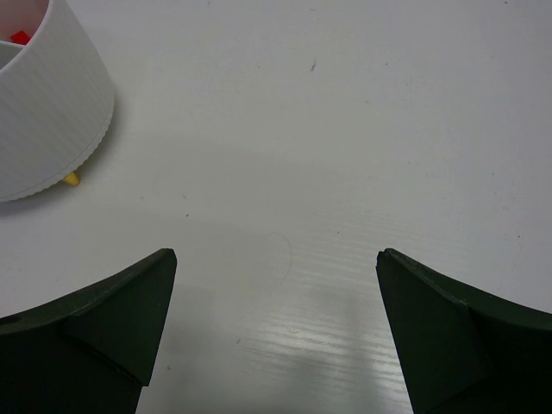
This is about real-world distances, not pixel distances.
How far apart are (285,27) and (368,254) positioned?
0.226 meters

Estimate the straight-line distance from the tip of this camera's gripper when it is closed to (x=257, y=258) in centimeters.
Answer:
6.7

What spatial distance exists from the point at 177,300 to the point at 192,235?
0.043 metres

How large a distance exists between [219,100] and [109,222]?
0.126 metres

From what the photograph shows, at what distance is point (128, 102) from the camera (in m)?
0.278

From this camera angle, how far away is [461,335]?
0.083 metres

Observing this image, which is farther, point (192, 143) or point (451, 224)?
point (192, 143)

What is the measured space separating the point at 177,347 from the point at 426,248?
16.1 centimetres

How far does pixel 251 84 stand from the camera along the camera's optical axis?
0.920ft

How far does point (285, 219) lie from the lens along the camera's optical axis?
225mm

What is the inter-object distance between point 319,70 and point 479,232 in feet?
0.577

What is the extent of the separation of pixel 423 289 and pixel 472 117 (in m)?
0.203

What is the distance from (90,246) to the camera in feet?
0.733

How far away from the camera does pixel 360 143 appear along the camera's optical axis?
0.249 metres

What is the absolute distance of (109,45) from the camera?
311mm

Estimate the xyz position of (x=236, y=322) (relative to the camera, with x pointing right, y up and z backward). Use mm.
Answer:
(-27, -65, -198)

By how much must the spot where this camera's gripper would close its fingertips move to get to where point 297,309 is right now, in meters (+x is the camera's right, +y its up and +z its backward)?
(0.012, -0.036, -0.050)

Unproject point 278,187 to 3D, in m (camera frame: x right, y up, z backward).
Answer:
(-0.003, 0.016, -0.236)

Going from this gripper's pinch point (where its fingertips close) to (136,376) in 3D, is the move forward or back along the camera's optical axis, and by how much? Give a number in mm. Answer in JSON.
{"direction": "back", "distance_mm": 40}

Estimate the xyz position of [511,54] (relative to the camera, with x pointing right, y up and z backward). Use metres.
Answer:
(0.192, 0.131, -0.281)

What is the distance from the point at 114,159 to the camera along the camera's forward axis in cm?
25.3

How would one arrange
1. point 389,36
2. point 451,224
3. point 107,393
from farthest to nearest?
point 389,36 > point 451,224 > point 107,393

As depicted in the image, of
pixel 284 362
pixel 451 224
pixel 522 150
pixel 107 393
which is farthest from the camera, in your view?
pixel 522 150

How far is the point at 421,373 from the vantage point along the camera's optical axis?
0.107 meters

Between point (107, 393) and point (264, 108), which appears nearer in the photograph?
point (107, 393)

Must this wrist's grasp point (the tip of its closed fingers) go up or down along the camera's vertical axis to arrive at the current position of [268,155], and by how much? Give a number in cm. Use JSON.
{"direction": "up", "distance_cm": 6.2}

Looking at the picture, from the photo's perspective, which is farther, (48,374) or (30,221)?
(30,221)
